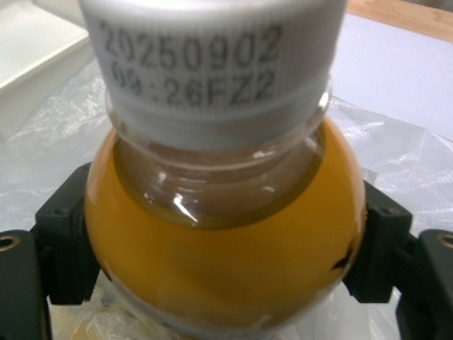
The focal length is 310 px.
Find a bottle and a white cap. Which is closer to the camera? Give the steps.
Bottle: at (224, 201), depth ≈ 6.5 cm
White cap: at (215, 64), depth ≈ 4.3 cm
Comparison: 4.3 < 6.5
Answer: white cap
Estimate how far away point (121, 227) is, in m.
0.069
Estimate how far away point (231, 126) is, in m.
0.052
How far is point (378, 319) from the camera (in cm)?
14.8
